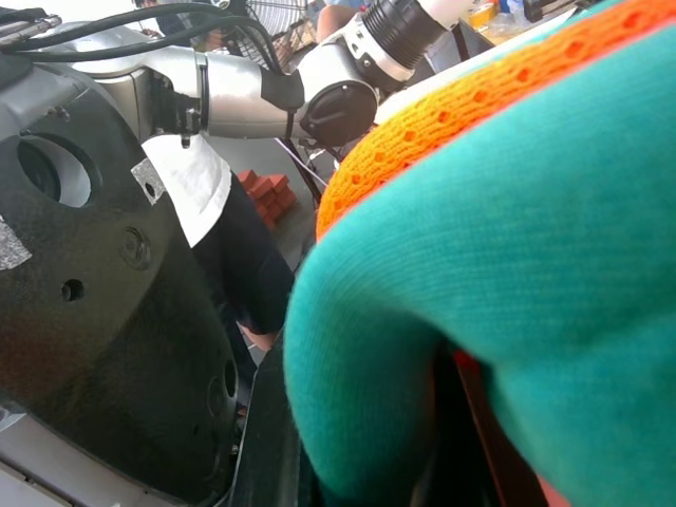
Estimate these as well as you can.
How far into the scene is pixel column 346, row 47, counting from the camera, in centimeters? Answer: Roughly 34.1 cm.
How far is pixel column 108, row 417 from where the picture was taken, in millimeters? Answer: Roughly 186 mm.
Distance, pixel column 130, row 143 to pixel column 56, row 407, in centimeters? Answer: Roughly 14.7 cm.
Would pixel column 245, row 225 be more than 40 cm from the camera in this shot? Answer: Yes.
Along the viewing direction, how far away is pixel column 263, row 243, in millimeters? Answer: Roughly 852 mm.
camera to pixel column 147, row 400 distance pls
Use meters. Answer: Roughly 0.212 m.
